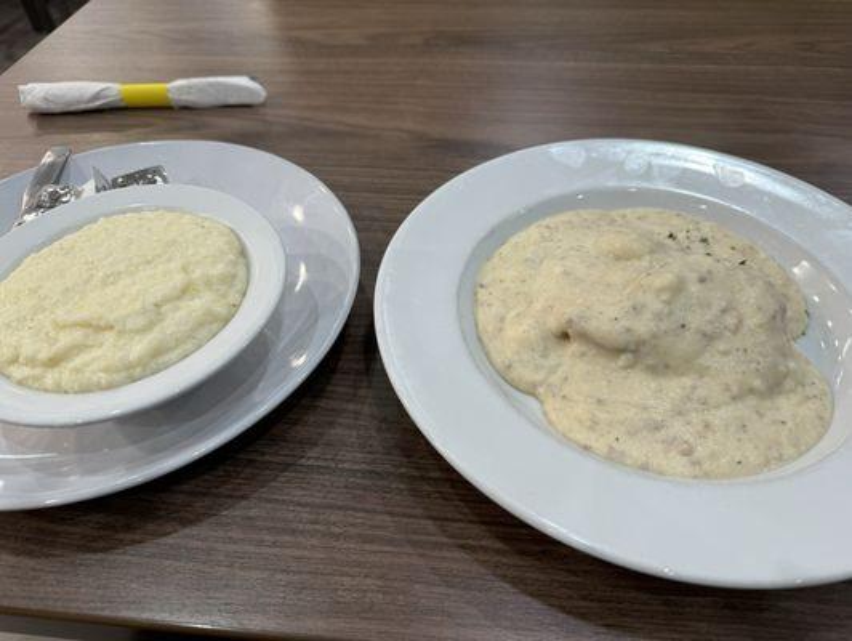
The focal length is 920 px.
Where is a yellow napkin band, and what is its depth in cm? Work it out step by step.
Location: (146, 95)
Endpoints: (119, 90), (170, 100)
Apparent size = √((170 - 119)² + (100 - 90)²) = 52 px
Actual size ≈ 4.6 cm
Depth = focal length × actual size / apparent size = 920 × 4.6 / 52 = 81.4 cm
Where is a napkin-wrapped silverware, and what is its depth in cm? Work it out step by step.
Location: (140, 95)
Endpoints: (21, 98), (265, 92)
Apparent size = √((265 - 21)² + (98 - 92)²) = 244 px
Actual size ≈ 21.5 cm
Depth = focal length × actual size / apparent size = 920 × 21.5 / 244 = 81.1 cm
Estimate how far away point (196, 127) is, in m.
0.808
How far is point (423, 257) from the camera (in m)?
0.608
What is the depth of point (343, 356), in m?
0.605
